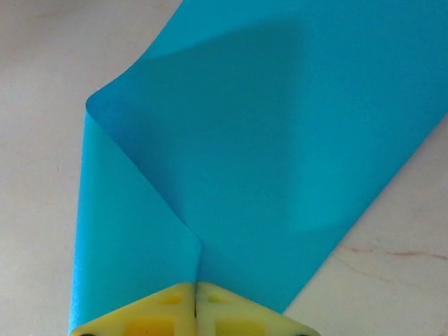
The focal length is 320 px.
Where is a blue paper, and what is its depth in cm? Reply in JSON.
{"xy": [240, 147], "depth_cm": 10.1}
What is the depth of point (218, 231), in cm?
9.8
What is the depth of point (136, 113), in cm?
12.2
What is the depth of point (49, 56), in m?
0.15
